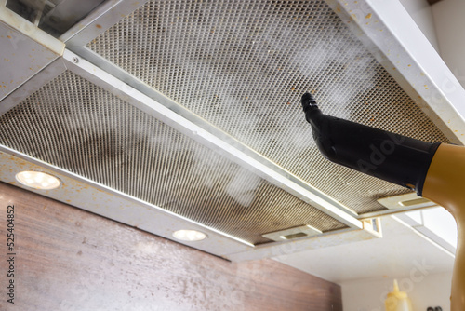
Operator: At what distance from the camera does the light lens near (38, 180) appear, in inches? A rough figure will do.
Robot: Maybe 34 in.
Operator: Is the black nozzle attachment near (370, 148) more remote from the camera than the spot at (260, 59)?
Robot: No
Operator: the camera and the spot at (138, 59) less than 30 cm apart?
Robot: No
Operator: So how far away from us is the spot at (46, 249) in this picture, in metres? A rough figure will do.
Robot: Its depth is about 0.93 m.
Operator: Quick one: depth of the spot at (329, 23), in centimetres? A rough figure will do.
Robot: Around 58 cm.
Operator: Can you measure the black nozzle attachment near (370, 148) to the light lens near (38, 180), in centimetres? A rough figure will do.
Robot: Somewhere around 52 cm.
